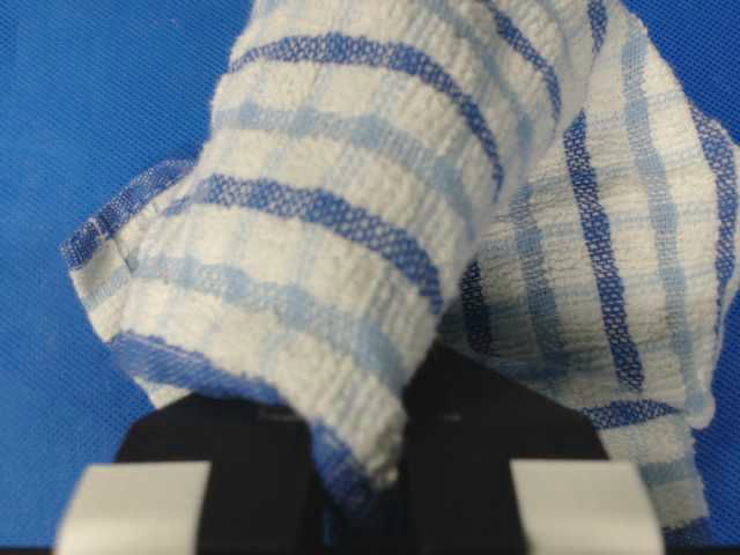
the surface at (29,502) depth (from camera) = 7 inches
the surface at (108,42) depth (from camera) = 8 inches
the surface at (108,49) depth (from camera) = 8 inches
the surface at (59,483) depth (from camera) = 7 inches
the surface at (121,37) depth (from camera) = 8 inches
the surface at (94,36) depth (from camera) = 8 inches
